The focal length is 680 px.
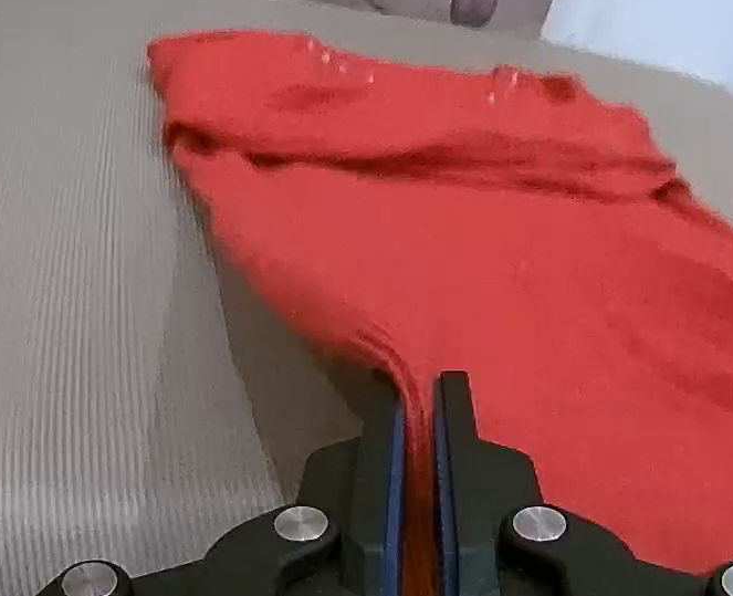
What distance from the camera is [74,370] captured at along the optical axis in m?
0.26

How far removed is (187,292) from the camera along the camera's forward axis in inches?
12.38

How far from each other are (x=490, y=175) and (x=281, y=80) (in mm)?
148

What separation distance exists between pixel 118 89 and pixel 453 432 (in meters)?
0.43

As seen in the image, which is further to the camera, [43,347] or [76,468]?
[43,347]

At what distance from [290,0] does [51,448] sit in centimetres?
57.0

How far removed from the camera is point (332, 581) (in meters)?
0.08

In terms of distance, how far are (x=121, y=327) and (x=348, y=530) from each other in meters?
0.23

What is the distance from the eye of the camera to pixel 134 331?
0.947 feet

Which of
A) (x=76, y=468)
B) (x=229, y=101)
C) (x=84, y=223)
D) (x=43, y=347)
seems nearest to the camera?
(x=76, y=468)

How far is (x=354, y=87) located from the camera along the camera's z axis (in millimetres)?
446

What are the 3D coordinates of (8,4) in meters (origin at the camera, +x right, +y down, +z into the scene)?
(-0.339, -0.258, 0.527)

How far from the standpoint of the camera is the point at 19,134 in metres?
0.38

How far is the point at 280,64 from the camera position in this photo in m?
0.43

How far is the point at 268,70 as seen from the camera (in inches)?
16.74

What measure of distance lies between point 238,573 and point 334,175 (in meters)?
0.30

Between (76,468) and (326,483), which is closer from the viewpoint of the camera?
(326,483)

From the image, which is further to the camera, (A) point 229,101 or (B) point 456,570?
(A) point 229,101

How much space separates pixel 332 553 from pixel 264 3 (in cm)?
66.2

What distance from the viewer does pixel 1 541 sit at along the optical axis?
0.654 feet

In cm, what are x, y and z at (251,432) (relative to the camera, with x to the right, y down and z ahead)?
(-4.5, 5.4, 26.3)

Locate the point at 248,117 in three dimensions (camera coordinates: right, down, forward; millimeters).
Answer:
(-71, -105, 389)

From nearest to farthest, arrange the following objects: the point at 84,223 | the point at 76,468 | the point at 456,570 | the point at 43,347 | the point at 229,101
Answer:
the point at 456,570 < the point at 76,468 < the point at 43,347 < the point at 84,223 < the point at 229,101
